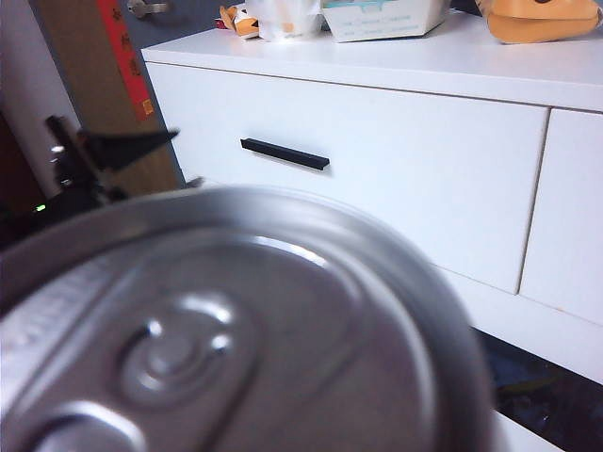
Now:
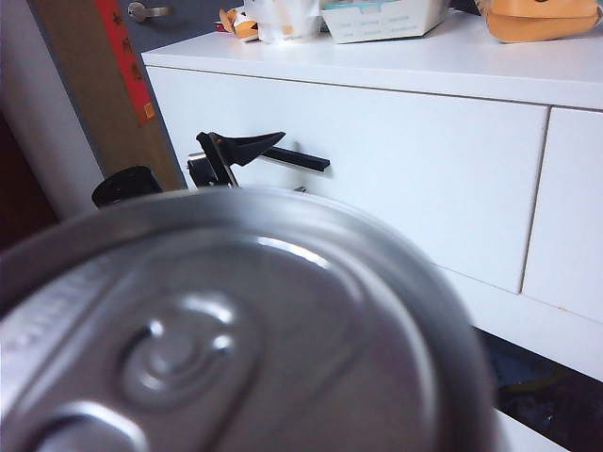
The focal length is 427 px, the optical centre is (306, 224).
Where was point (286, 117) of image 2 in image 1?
[286, 116]
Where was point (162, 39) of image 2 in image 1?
[161, 35]
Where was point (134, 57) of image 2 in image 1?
[133, 53]
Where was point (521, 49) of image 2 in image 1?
[522, 50]
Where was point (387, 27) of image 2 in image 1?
[388, 27]
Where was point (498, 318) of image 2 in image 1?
[496, 318]
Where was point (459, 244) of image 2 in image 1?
[457, 244]
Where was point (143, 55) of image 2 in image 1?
[143, 51]
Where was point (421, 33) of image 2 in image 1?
[422, 33]
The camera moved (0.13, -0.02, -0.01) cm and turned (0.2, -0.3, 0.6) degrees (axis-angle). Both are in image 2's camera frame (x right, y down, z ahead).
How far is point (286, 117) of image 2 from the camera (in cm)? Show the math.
In image 1: (286, 116)
Lens distortion: small
Corrected for the turn = (286, 116) rotated by (-0.2, 0.3, -0.6) degrees = (287, 118)
Disparity in x = 287 - 286 = 1 px, too small to triangulate
Depth by eye ~ 52.2 cm
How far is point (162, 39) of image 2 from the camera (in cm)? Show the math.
In image 1: (161, 35)
Lens distortion: small
Corrected for the turn = (161, 35) rotated by (-0.2, 0.3, -0.6) degrees = (162, 39)
Disparity in x = 162 - 162 = 0 px, too small to triangulate
Depth by eye ~ 134.1 cm
